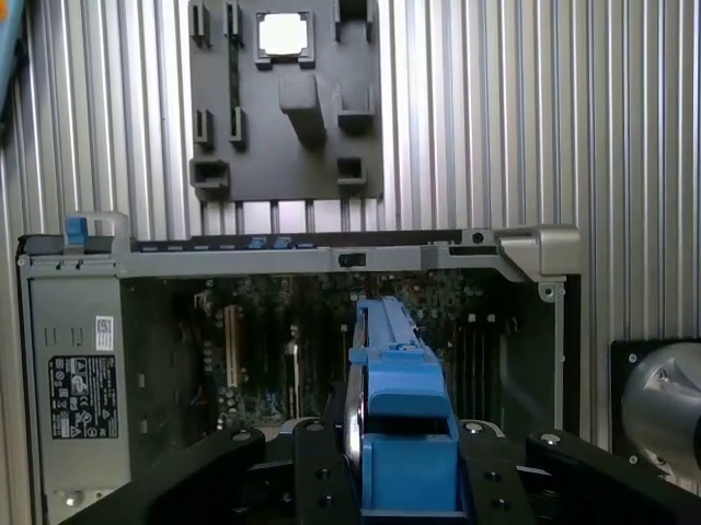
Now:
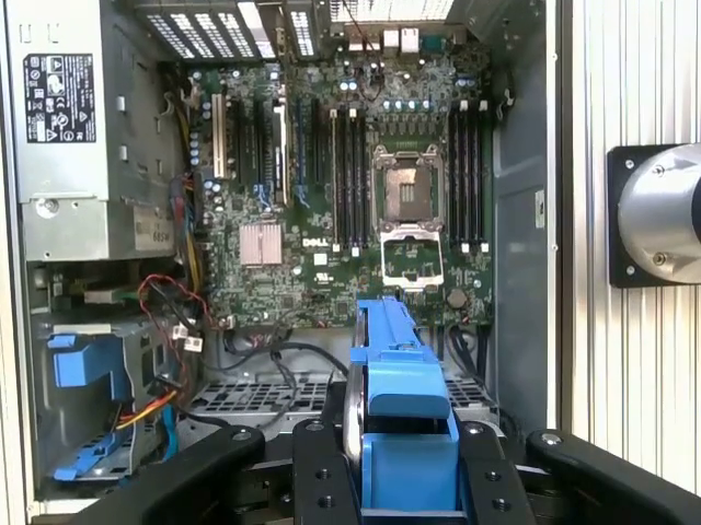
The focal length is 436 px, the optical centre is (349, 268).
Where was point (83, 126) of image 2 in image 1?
[106, 423]
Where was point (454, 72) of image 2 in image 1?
[462, 279]
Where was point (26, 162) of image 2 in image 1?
[51, 457]
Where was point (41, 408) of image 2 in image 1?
out of view
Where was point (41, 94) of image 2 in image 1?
[65, 393]
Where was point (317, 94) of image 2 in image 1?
[327, 301]
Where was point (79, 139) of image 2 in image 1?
[102, 435]
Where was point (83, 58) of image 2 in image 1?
[106, 359]
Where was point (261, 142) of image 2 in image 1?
[273, 348]
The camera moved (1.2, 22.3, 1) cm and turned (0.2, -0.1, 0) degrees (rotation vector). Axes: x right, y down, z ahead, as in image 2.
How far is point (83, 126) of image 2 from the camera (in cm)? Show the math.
Match in image 1: (106, 423)
Lens distortion: small
Without the rotation = (106, 423) rotated by (-0.2, 0.1, 0) degrees = (107, 425)
Disparity in y = 425 - 126 = 299 px
Pixels from centre = 425 - 268 = 157 px
Depth = (focal length × move down - pixels from centre × move ahead) / disparity = (436 × 22.3 - 157 × 1) / 299 = (9722.8 - 157) / 299 = 9565.8 / 299 = 32.0 cm
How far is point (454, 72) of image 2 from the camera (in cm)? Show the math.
Match in image 1: (462, 279)
Lens distortion: small
Without the rotation = (462, 279) rotated by (-0.2, 0.1, 0) degrees = (463, 281)
Disparity in y = 281 - 72 = 209 px
Pixels from centre = 281 - 268 = 13 px
Depth = (focal length × move down - pixels from centre × move ahead) / disparity = (436 × 22.3 - 13 × 1) / 209 = (9722.8 - 13) / 209 = 9709.8 / 209 = 46.5 cm
